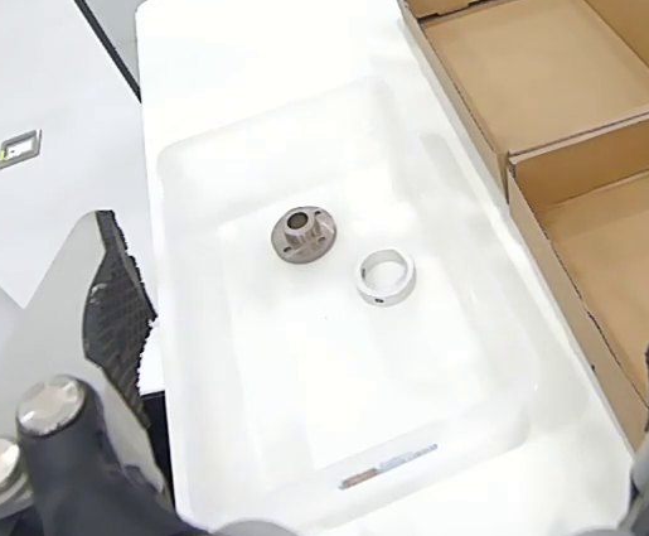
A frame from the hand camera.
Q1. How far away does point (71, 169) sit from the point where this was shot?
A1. From where the picture was taken, point (71, 169) is about 171.7 cm away.

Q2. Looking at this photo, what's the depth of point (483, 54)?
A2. From the lens, point (483, 54) is about 61.6 cm away.

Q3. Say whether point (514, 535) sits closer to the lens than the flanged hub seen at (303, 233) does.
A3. Yes.

